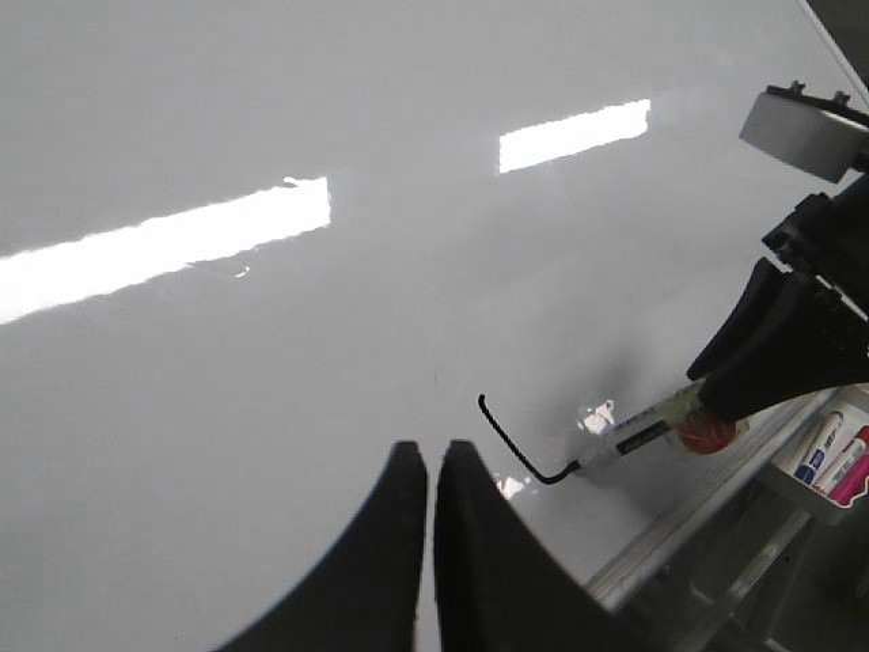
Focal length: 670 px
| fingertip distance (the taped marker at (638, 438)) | 24.9 cm |
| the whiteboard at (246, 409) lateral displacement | left: 7.8 cm |
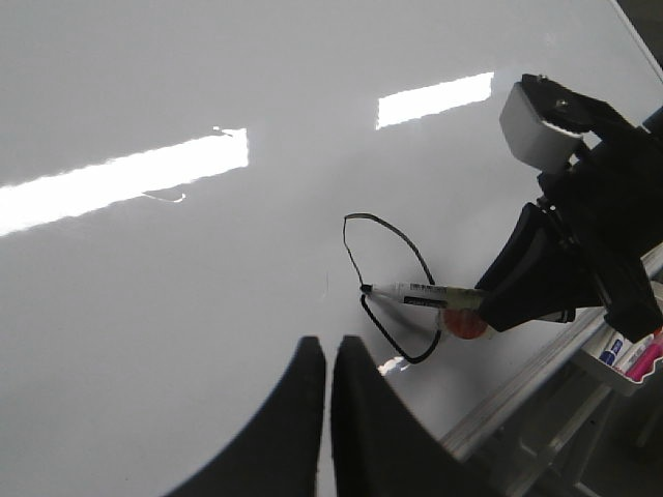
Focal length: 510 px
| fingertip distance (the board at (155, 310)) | 18.9 cm |
